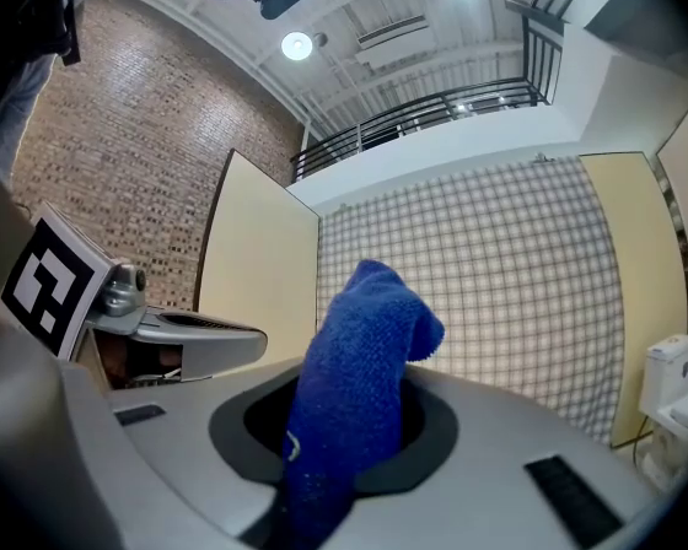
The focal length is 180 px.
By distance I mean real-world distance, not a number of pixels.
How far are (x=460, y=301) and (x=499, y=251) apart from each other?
1.012 ft

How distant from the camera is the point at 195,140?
1.345 meters

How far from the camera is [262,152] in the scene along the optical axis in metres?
2.143

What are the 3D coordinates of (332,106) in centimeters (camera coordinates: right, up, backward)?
(-21.8, 311.1, -266.5)

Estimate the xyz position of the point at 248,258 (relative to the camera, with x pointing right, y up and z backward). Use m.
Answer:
(-0.446, 0.074, -0.812)

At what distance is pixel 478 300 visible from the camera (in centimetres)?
75.8

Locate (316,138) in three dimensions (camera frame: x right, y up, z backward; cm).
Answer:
(-53.9, 264.1, -304.1)

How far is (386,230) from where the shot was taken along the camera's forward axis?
1.071 m

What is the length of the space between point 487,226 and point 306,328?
3.869 ft

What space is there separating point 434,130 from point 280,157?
2180 millimetres

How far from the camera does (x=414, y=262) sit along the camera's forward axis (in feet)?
3.128

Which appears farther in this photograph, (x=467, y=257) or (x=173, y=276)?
(x=173, y=276)

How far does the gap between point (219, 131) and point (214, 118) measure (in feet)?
0.629

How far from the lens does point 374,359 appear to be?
0.073 metres

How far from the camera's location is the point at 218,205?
2.185 feet

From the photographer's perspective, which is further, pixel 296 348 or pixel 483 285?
pixel 296 348

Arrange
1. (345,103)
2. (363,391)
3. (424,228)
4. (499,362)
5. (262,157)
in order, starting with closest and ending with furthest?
(363,391)
(499,362)
(424,228)
(262,157)
(345,103)

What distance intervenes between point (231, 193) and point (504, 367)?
1.467 meters

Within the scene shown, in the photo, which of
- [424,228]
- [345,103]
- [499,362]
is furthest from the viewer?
[345,103]

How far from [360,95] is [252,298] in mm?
3744

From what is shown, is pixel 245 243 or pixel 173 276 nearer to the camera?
pixel 245 243

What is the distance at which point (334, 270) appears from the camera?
1225 mm

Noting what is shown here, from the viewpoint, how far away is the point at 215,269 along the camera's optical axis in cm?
66.7
